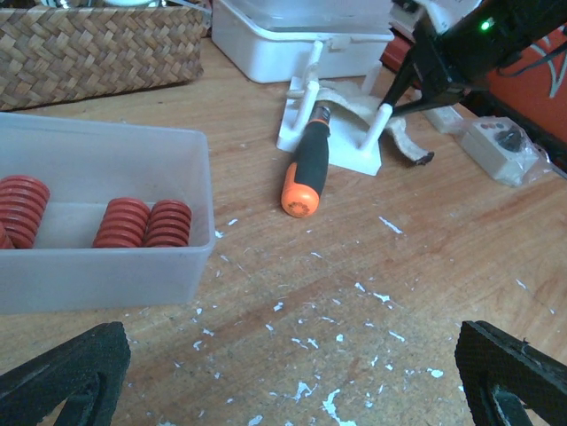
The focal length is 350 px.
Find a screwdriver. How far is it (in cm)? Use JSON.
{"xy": [306, 177], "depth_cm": 30.7}
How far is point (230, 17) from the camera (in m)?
0.452
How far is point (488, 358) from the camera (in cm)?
8.0
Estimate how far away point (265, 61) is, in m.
0.446
